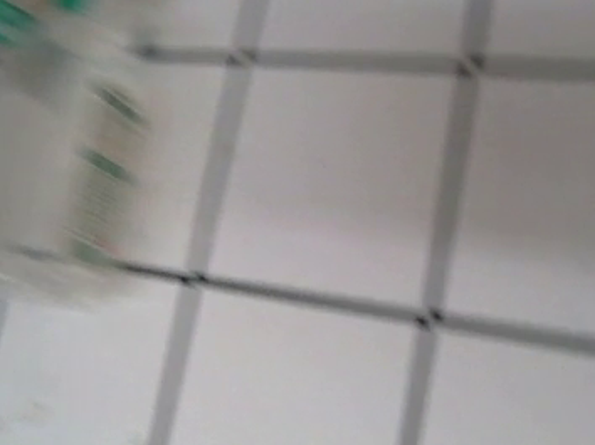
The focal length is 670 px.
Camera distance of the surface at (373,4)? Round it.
Looks like 28 centimeters.

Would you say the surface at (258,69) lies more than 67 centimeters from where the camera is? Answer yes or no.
no

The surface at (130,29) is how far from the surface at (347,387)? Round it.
It comes to 19 centimeters.

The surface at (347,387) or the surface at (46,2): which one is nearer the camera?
the surface at (347,387)

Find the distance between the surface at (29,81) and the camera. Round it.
Somewhere near 27 centimeters.

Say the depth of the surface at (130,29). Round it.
Estimated at 31 centimeters.

